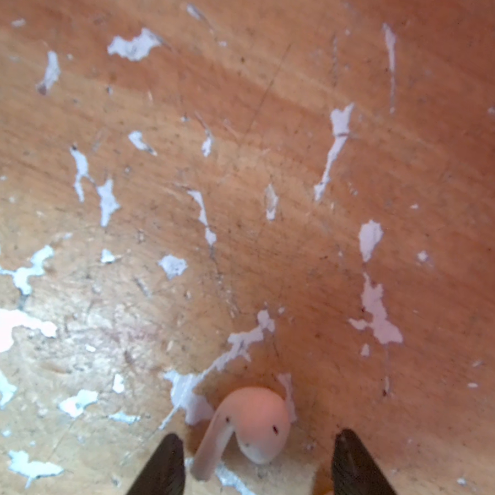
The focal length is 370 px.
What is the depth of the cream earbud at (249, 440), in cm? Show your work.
Actual span ≈ 2.0 cm
Edge pixels: (208, 422), (279, 454)
Span in pixels = √((279 - 208)² + (454 - 422)²) = 78 px
Distance from the camera = focal length · actual span / span in pixels = 370 · 2.0 / 78 = 9.5 cm
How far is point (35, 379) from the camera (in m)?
0.10
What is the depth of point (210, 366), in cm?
10.0
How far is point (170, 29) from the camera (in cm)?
8.7
